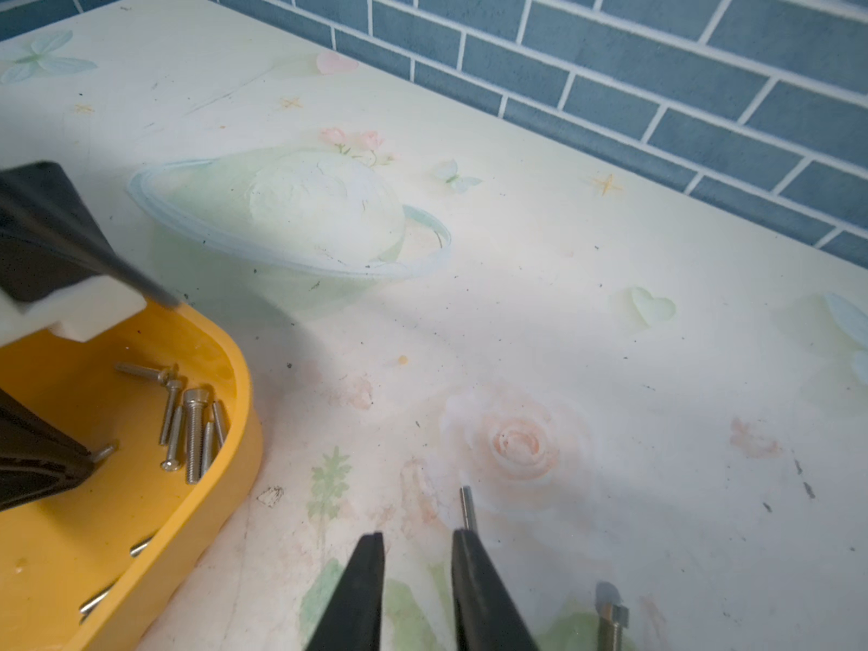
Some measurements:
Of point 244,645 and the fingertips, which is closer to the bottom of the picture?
point 244,645
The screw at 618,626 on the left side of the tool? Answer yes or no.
no
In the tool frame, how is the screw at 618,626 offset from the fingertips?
right 99 mm / down 104 mm / forward 36 mm
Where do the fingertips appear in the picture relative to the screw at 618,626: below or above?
above
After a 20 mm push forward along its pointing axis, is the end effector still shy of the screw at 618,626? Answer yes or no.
yes
